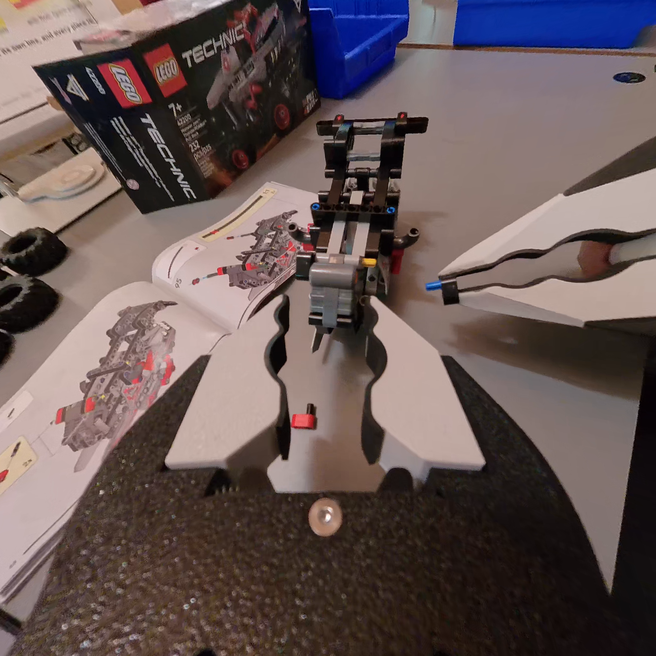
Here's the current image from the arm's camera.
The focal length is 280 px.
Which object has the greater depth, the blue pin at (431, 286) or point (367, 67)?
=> Point (367, 67)
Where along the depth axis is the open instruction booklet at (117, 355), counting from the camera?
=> 0.219 metres
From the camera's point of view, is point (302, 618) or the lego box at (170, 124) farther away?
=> The lego box at (170, 124)
